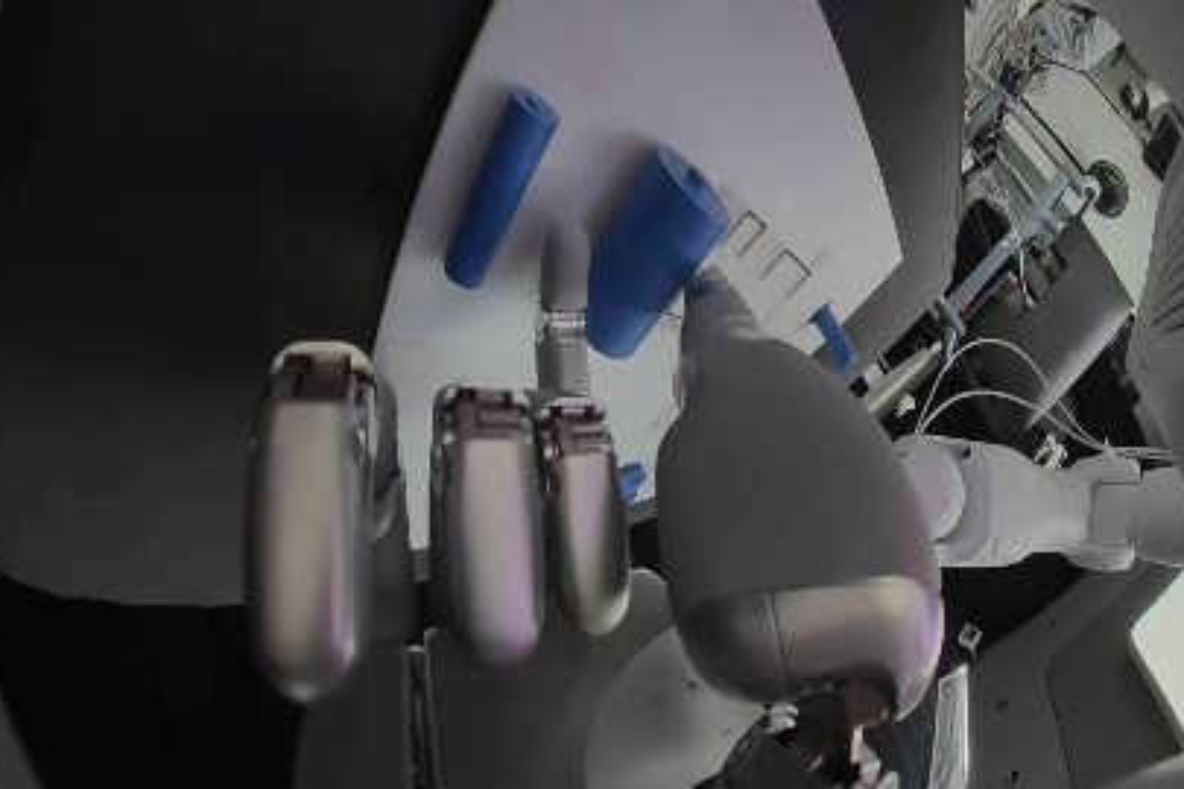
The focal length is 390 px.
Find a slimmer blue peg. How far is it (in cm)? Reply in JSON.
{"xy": [501, 185], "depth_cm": 10.5}
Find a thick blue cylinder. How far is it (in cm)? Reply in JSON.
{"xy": [641, 249], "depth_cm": 12.9}
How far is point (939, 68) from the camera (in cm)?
16.1
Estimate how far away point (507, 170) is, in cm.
10.2
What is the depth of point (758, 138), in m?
0.15
